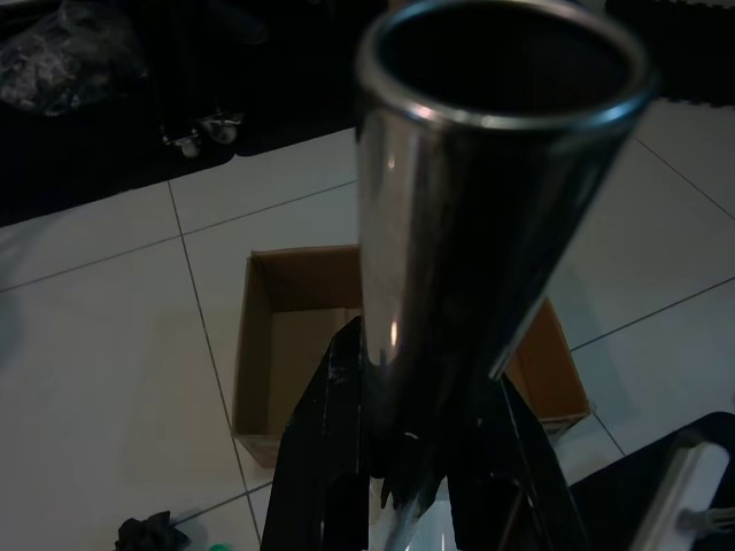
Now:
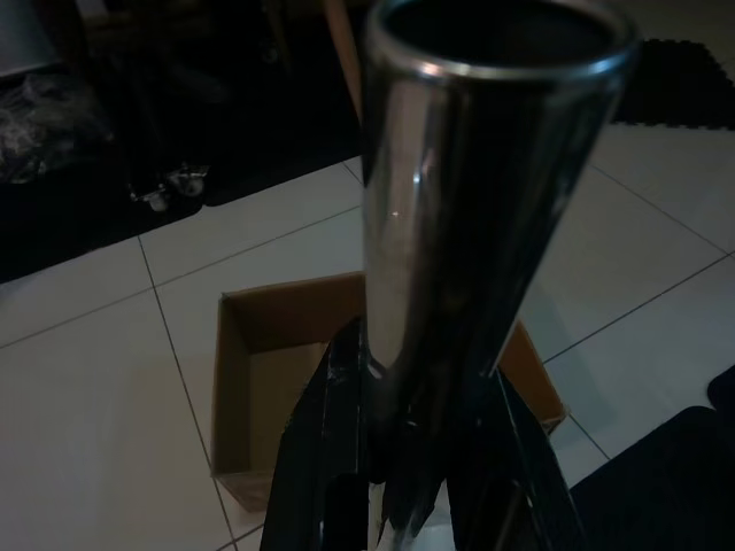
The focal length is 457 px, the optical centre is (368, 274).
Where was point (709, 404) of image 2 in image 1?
[734, 413]
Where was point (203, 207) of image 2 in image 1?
[235, 156]
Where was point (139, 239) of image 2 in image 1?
[169, 184]
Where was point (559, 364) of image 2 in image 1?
[587, 354]
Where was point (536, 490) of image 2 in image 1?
on the gripper
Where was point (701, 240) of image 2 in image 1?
out of view
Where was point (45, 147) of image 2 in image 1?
[79, 80]
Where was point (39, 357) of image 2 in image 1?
[68, 295]
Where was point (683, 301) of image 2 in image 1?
[724, 302]
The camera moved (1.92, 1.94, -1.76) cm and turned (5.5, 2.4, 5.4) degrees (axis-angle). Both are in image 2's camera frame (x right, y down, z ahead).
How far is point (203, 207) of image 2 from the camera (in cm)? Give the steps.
Match in image 1: (235, 156)
Lens distortion: small
Corrected for the turn = (235, 156) rotated by (-5.5, -2.4, -5.4) degrees = (208, 214)
Disparity in y = 214 - 207 = 7 px, too small to triangulate
Depth ≈ 104.2 cm
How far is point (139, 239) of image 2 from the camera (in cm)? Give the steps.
Match in image 1: (169, 184)
Lens distortion: small
Corrected for the turn = (169, 184) rotated by (-5.5, -2.4, -5.4) degrees = (143, 248)
Disparity in y = 248 - 239 = 9 px, too small to triangulate
Depth ≈ 98.1 cm
